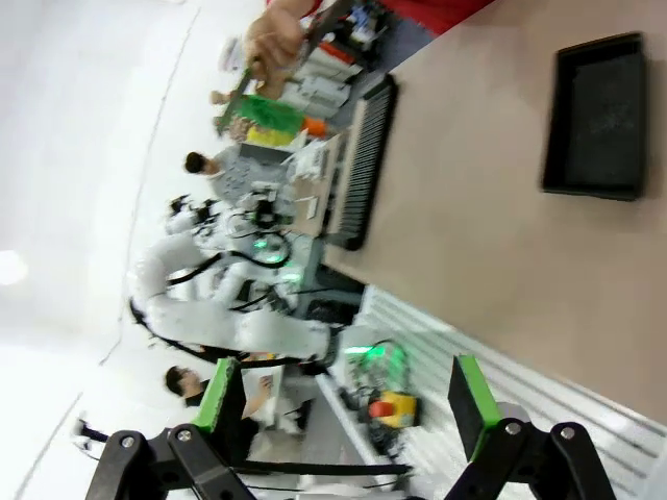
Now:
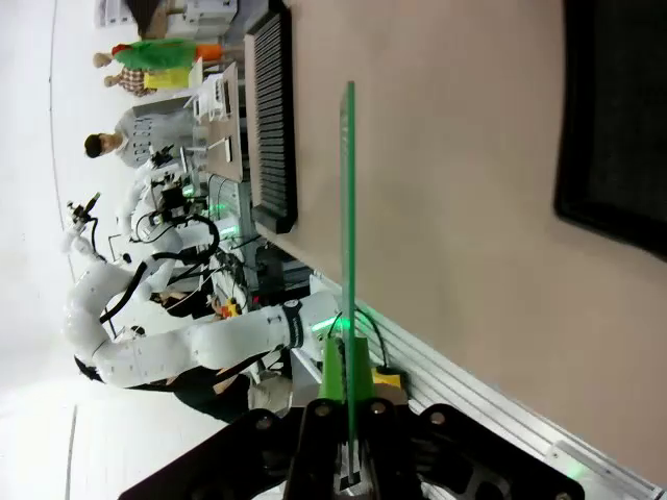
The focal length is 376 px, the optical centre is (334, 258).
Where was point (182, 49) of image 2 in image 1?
[291, 116]
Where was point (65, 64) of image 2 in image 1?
[182, 91]
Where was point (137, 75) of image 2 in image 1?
[243, 126]
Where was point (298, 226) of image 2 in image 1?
[364, 251]
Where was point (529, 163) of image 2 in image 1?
[532, 174]
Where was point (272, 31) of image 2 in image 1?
[382, 99]
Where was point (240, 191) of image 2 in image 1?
[313, 244]
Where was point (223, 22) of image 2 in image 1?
[332, 106]
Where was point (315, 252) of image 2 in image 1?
[372, 269]
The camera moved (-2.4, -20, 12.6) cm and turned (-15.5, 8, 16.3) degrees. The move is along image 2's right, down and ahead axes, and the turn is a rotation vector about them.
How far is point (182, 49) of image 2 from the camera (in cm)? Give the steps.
Match in image 1: (291, 116)
Lens distortion: too large to triangulate
Depth by eye ≈ 334.7 cm
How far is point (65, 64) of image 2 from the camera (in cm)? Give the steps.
Match in image 1: (182, 91)
Lens distortion: too large to triangulate
Depth by eye ≈ 361.0 cm
